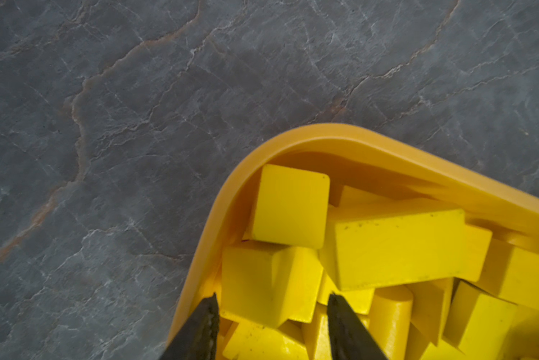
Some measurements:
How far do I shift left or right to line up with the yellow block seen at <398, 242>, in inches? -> Right by 2.2 inches
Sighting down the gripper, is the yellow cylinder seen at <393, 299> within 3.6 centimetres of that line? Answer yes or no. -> No
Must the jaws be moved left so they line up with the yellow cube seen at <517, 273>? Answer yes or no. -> No
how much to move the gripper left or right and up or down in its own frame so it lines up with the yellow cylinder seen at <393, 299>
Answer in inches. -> Right by 2.7 inches / down by 1.2 inches
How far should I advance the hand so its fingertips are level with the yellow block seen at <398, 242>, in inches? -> Approx. 0.7 inches
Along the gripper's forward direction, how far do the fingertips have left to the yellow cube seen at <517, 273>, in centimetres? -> Approx. 3.6 centimetres
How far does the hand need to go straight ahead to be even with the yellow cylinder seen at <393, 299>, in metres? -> Approx. 0.028 metres
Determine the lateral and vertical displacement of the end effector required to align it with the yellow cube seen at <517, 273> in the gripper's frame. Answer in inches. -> Right by 5.6 inches / down by 0.8 inches
